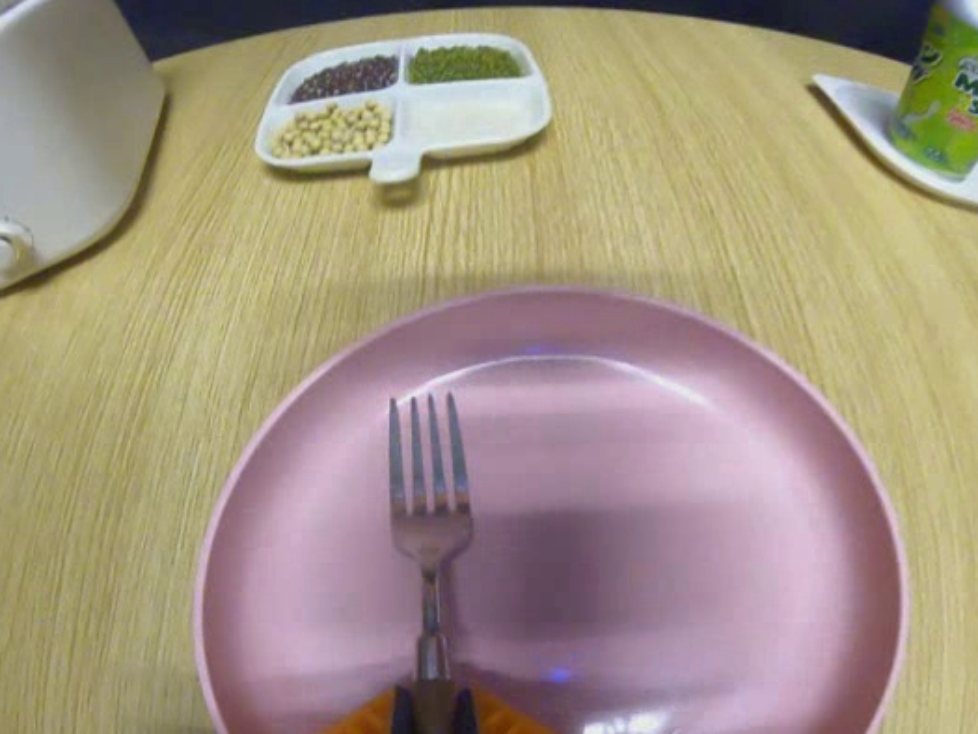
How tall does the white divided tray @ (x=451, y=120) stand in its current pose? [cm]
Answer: 2.2 cm.
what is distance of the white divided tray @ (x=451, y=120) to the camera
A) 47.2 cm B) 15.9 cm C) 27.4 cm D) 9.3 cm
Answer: C)
